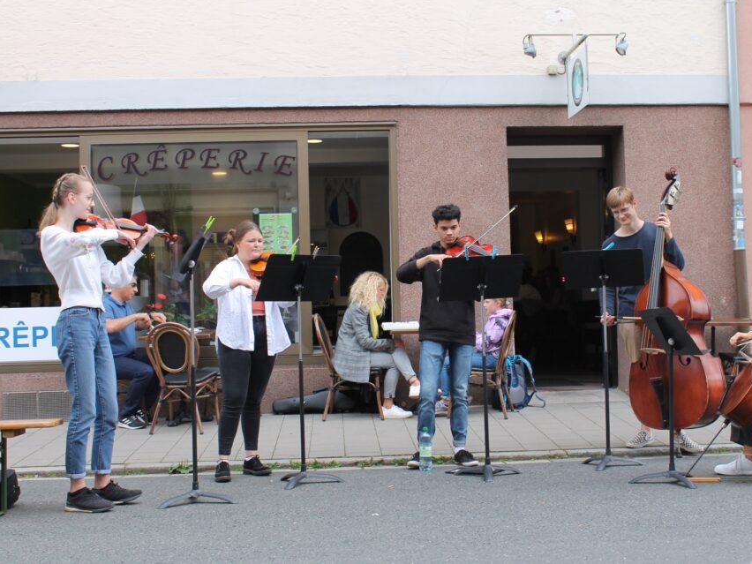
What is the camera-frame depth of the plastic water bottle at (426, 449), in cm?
640.6
